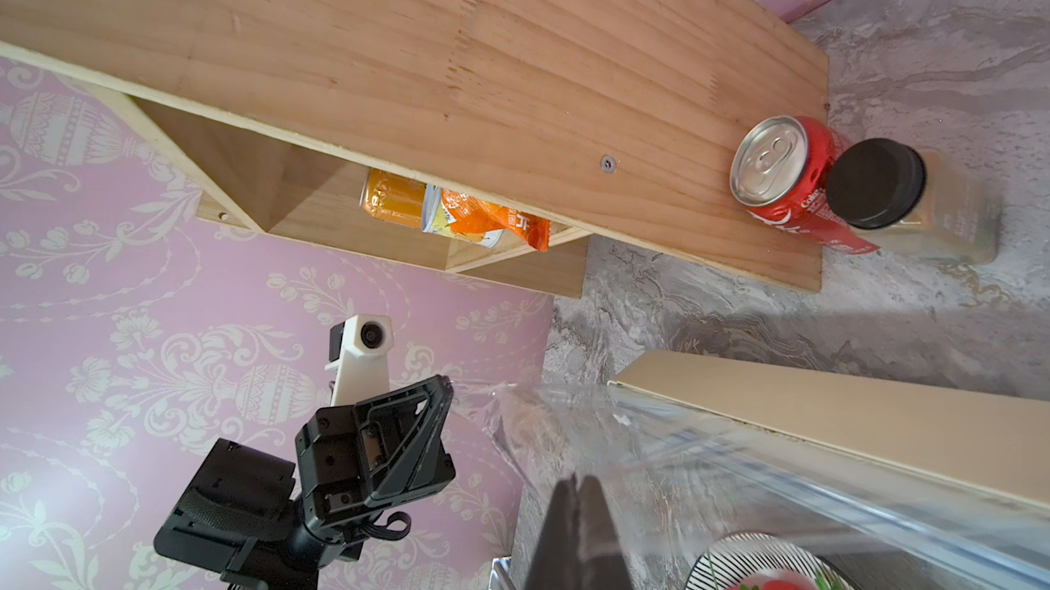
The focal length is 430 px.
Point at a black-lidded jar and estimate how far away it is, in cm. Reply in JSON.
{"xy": [884, 193], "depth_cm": 21.2}
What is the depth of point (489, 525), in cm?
76.3
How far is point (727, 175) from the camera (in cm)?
30.0
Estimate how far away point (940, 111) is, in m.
0.291
